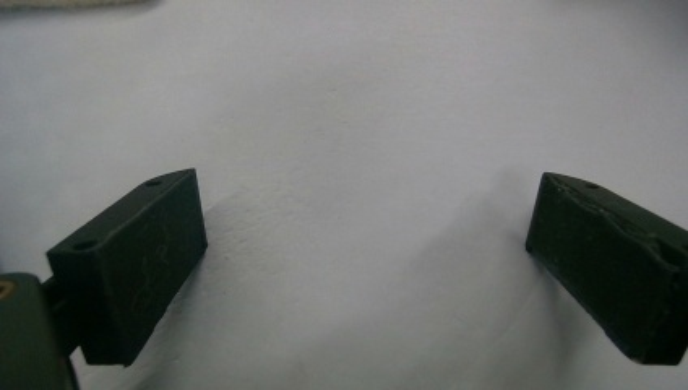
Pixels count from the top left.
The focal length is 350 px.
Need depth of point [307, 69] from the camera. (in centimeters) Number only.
12.4

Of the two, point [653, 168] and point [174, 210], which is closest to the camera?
point [174, 210]

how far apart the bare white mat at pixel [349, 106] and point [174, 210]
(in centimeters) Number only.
6.6

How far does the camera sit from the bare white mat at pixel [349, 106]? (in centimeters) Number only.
11.8

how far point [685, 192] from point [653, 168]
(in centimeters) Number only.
1.1

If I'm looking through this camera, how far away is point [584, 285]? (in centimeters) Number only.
7.2

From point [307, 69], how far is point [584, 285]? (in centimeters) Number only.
10.3

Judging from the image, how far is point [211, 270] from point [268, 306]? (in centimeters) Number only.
1.8

